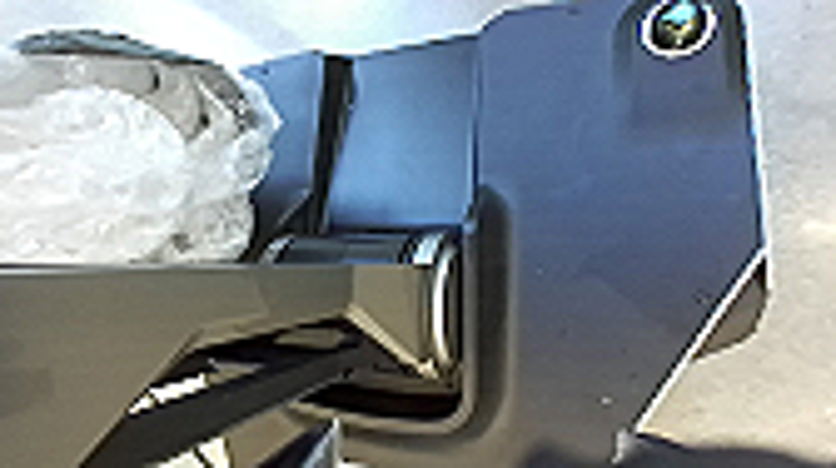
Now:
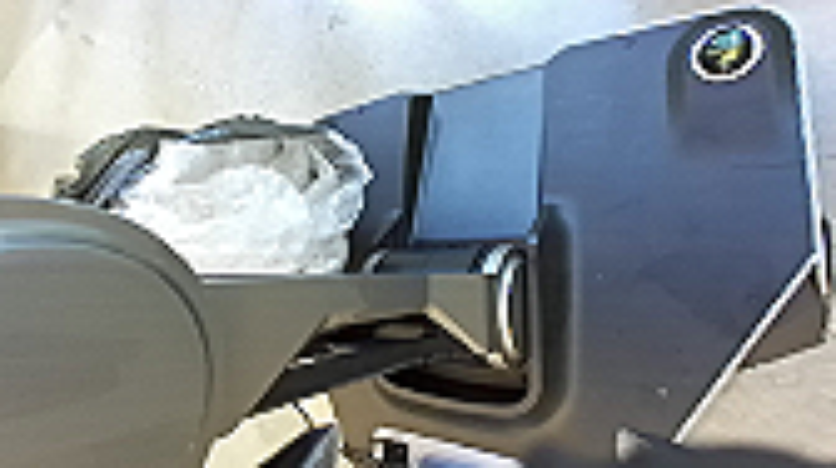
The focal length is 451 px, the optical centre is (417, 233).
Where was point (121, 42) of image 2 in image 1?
out of view
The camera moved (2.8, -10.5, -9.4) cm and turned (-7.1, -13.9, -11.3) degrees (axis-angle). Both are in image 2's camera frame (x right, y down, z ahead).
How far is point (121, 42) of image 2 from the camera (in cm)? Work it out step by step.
Match in image 1: out of view, so can't triangulate
Depth by eye ≈ 168.6 cm
